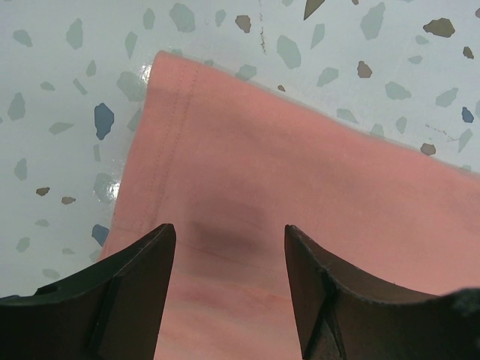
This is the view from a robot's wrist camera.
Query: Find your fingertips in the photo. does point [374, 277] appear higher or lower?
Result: lower
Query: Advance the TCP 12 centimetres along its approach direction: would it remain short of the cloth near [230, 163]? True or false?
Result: false
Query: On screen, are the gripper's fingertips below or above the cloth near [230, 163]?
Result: below
